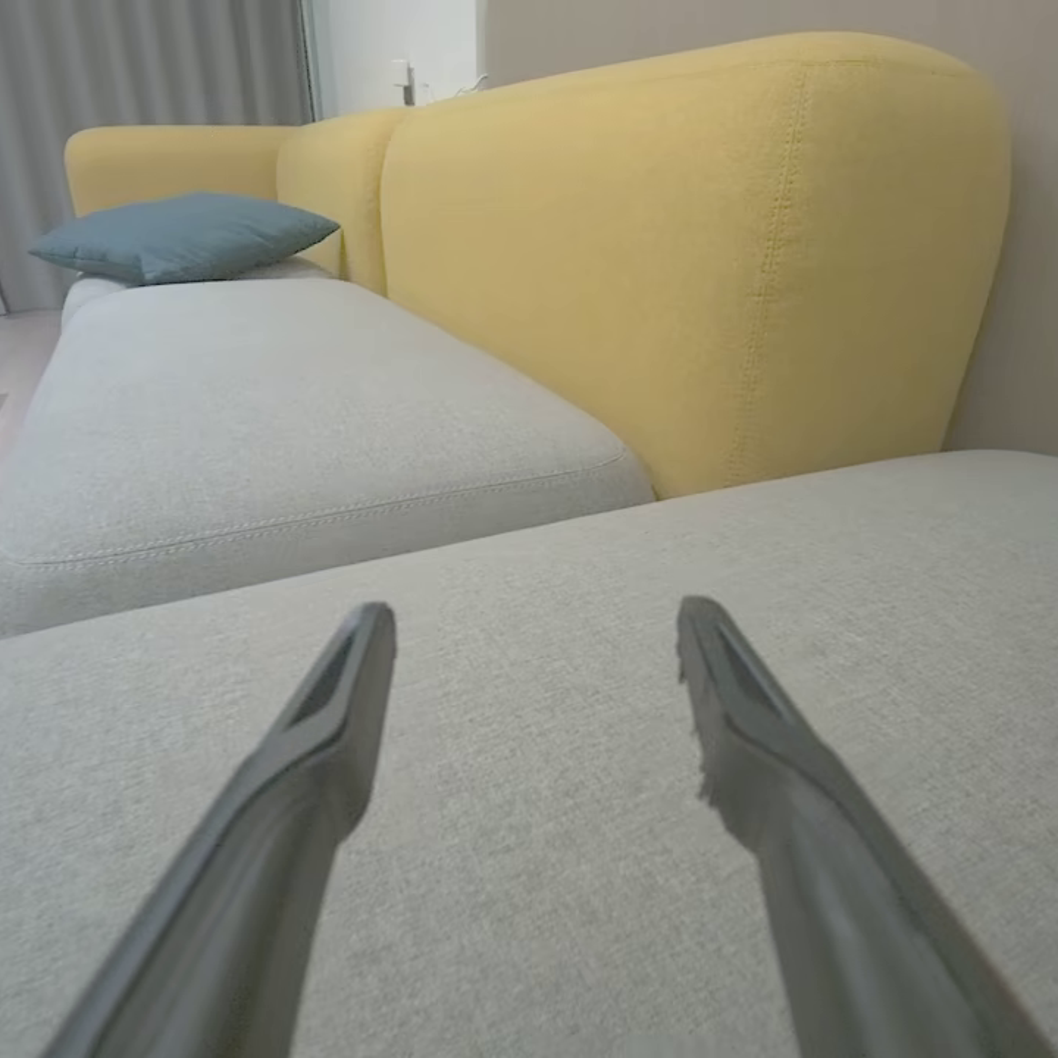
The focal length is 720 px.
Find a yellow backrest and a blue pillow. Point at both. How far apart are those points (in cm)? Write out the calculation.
Yellow backrest: pixel (691, 225), depth ≈ 62.3 cm
Blue pillow: pixel (202, 237), depth ≈ 143.5 cm
Offset in the image plane ≈ 88.4 cm
Depth offset = 143.5 - 62.3 = 81.2 cm
Straight-line distance = sqrt(offset in the image plane^2 + depth offset^2) = sqrt(88.4^2 + 81.2^2) = 120.0 cm
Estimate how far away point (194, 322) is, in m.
0.995
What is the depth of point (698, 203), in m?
0.612
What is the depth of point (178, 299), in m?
1.180
